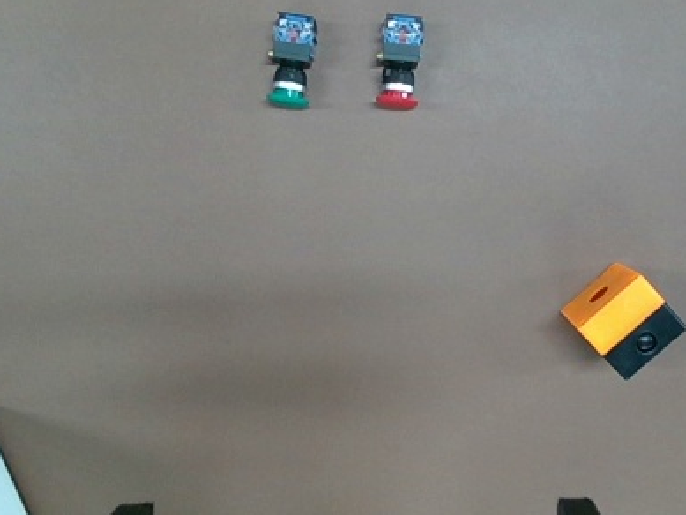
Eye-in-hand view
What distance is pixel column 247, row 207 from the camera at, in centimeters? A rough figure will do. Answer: 66cm
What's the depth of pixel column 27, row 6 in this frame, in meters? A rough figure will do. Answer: 0.66m
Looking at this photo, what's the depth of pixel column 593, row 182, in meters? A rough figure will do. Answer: 0.63m
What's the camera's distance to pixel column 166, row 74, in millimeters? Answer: 653mm
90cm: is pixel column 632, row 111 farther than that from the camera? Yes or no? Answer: no
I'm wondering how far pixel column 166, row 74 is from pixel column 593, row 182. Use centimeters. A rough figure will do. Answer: 41cm
